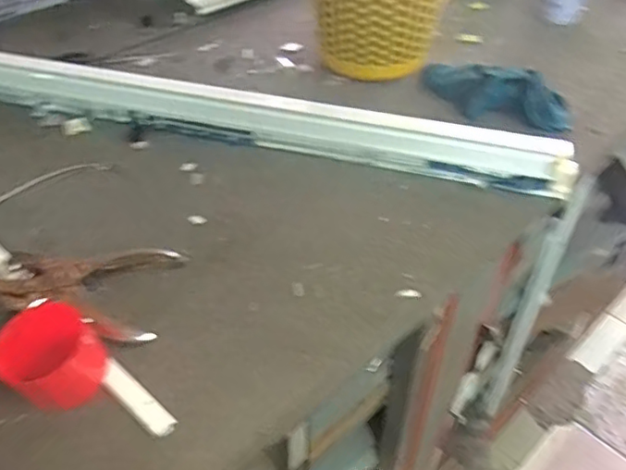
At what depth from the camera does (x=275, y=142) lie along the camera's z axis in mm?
685

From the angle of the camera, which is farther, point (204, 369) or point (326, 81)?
point (326, 81)

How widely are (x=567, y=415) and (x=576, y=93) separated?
1065 millimetres

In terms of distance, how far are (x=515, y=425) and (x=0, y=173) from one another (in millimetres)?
1357

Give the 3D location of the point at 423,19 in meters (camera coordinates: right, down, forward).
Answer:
(0.137, -0.268, 0.730)

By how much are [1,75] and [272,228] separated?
1.458 ft

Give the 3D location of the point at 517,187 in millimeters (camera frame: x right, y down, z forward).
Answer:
(214, -50, 613)

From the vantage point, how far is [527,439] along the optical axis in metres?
1.498

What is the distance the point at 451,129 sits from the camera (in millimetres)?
624

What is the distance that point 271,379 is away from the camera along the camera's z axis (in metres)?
0.463

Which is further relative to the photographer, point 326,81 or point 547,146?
point 326,81

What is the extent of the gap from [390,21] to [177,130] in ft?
0.951

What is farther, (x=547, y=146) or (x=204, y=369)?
(x=547, y=146)

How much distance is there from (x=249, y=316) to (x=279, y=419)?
10.2cm

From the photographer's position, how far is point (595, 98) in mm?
760

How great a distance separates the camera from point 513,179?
61.1 cm

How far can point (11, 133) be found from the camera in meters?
0.734

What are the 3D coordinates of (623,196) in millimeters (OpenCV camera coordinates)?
(479, -59, 899)

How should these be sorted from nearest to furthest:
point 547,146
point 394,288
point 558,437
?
point 394,288 < point 547,146 < point 558,437

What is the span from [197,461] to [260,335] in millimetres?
116

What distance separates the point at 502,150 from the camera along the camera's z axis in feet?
1.993

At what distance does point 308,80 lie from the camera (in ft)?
2.655

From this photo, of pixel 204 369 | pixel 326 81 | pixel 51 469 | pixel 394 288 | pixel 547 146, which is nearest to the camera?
pixel 51 469
